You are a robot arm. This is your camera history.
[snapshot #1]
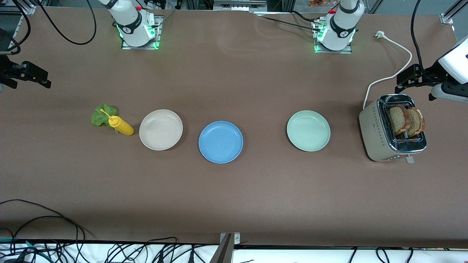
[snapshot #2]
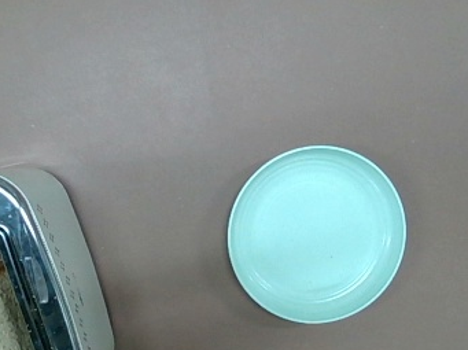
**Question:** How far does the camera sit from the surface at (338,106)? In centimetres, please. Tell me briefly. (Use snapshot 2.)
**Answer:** Maybe 61.6 centimeters.

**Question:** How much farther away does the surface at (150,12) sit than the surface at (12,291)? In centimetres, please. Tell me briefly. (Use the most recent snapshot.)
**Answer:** By about 15.4 centimeters.

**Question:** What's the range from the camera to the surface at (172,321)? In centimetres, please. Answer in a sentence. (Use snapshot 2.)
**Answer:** It's about 60.3 centimeters away.

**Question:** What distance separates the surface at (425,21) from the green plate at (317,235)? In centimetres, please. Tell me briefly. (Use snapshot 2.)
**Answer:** ~26.4 centimeters

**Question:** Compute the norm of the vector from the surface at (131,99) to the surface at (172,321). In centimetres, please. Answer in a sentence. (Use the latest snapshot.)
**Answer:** That's roughly 25.8 centimeters.

